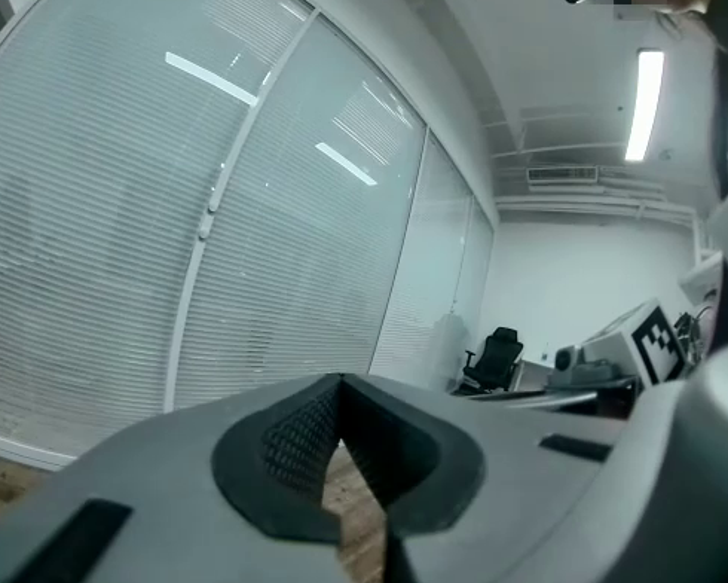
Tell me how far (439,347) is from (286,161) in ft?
7.13

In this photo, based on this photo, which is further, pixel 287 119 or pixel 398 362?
pixel 398 362

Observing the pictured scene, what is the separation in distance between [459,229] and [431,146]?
92.0cm

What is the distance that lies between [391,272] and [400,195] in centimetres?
52.2

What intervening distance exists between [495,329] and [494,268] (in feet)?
3.00

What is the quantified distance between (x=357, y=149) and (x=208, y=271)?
0.97 m

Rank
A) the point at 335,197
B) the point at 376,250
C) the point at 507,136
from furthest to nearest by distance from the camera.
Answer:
the point at 507,136 → the point at 376,250 → the point at 335,197

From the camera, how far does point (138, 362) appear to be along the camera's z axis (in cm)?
58.2

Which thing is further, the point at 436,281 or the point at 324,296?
the point at 436,281

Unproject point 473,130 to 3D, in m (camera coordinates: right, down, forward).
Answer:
(1.371, -1.872, 2.172)

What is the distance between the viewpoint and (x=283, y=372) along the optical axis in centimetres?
103.2

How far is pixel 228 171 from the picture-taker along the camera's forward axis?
65.0cm

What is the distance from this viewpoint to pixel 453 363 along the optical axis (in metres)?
2.80

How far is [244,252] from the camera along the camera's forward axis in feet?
2.60

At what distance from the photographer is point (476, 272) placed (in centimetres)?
279.0

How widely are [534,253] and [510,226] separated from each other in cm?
56.5

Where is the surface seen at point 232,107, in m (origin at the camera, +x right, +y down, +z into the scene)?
(-0.497, -0.703, 0.599)

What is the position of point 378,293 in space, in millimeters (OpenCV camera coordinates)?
(89, 15, 1419)

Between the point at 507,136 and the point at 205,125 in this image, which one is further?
the point at 507,136

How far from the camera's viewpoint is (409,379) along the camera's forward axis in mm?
1977

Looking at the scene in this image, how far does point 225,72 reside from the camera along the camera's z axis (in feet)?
1.72

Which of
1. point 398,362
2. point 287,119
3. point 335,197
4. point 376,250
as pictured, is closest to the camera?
point 287,119

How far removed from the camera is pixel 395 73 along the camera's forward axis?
1.13 m
